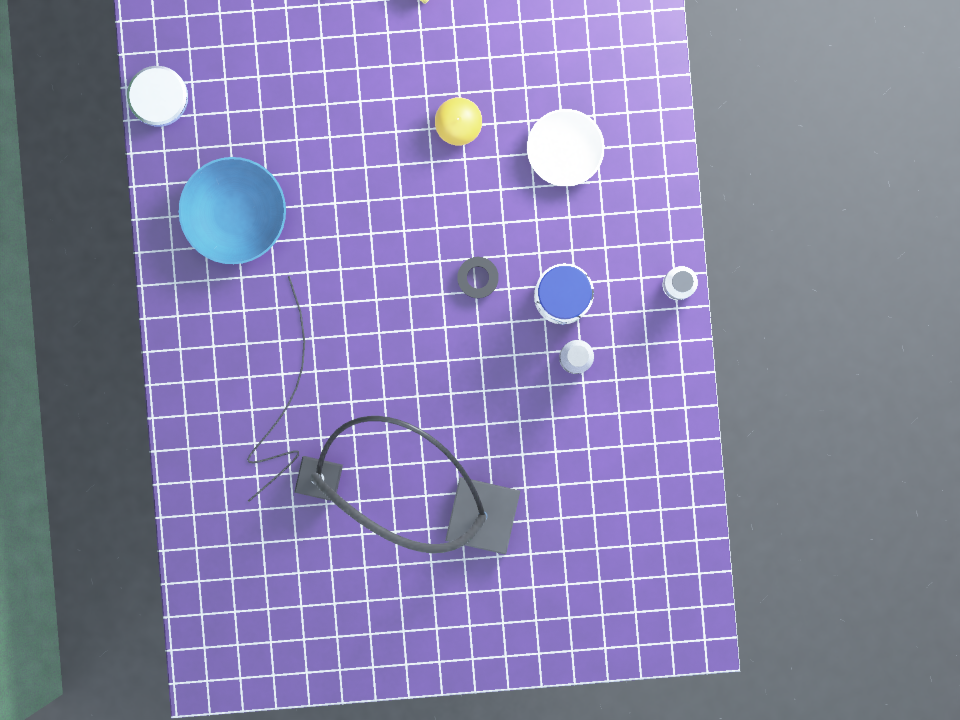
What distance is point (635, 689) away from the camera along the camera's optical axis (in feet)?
17.29

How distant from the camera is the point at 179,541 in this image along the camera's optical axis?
453.2cm

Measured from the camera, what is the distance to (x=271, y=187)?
177.74 inches

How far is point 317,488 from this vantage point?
14.706 ft

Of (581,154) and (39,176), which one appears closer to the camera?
(581,154)

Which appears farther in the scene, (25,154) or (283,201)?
(25,154)

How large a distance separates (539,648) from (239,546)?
0.46 meters

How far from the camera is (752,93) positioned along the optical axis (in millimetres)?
5287

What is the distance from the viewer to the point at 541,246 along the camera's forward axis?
453.9 cm

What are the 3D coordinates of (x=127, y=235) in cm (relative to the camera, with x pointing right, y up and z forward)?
(-59.1, 20.9, 528.4)

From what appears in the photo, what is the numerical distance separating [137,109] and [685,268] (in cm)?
81.4

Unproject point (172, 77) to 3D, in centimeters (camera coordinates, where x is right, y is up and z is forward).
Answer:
(-44.0, 40.4, 450.9)

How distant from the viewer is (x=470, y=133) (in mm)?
4489

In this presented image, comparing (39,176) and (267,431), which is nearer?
(267,431)

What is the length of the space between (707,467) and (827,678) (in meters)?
0.87

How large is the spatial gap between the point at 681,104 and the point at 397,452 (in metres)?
0.65

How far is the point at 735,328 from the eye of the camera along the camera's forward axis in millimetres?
5280
